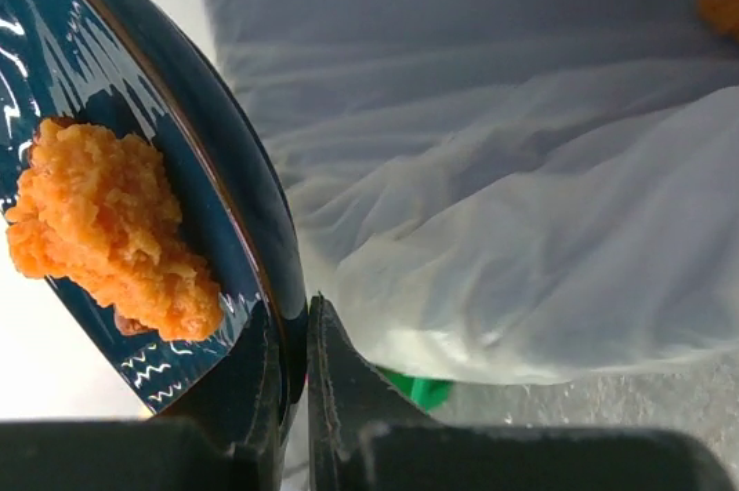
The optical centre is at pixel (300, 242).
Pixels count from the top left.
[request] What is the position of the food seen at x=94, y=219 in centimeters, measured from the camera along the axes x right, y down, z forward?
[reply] -5.0, -0.5, 14.4
